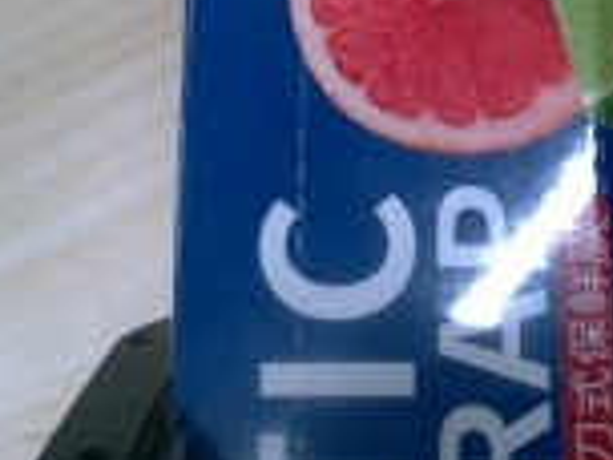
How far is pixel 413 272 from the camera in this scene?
3.34 inches

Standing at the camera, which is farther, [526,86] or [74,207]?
[74,207]

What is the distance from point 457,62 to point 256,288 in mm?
31

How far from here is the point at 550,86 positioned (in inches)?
3.52

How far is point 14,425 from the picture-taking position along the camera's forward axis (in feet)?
0.481

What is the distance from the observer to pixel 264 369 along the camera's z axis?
8.3 cm

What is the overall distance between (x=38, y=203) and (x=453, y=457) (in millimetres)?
99

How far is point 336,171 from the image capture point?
0.289 ft

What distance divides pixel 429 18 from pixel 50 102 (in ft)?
0.286

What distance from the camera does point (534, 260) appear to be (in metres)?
0.085

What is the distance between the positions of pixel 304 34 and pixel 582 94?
2.9 centimetres

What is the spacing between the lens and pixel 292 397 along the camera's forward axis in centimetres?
8.2

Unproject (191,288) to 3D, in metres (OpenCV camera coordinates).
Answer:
(-0.011, 0.006, 0.086)

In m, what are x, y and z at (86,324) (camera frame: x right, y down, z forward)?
(-0.038, 0.016, 0.151)

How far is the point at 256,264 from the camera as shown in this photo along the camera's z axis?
0.086m

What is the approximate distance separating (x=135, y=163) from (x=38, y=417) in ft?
0.154

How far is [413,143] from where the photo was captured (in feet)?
0.290

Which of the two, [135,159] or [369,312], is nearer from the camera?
[369,312]

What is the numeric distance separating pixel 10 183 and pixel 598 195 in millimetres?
105

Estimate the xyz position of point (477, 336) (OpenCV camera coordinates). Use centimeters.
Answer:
(1.6, 1.0, 8.3)

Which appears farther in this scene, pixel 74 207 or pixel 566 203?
pixel 74 207
